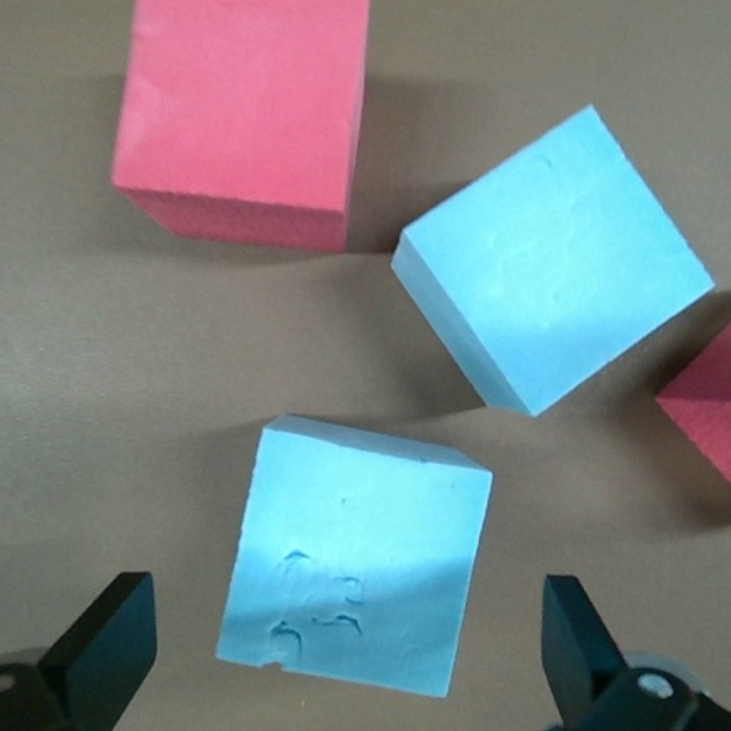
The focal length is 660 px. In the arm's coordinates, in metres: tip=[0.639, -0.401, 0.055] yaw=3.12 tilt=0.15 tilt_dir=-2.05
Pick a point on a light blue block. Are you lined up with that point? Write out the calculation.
Light blue block: pixel (354, 554)
Spot straight below the gripper: (348, 612)
Gap right in the picture ≈ 0.002 m
Gap up in the picture ≈ 0.016 m
Picture right, in the arm's axes = (cos(yaw), sin(yaw)) = (cos(3.12), sin(3.12)) = (-1.000, 0.022)
Picture up, in the arm's axes = (-sin(yaw), cos(yaw)) = (-0.022, -1.000)
Move = gap right · picture right + gap up · picture up = 0.002 · (-1.000, 0.022) + 0.016 · (-0.022, -1.000) = (-0.002, -0.016) m
Target = tip + move = (0.639, -0.401) + (-0.002, -0.016) = (0.637, -0.417) m
Length of the move = √((-0.002)² + (-0.016)²) = 0.016 m
Lined up (within 0.02 m)? 0.016 < 0.02, so yes
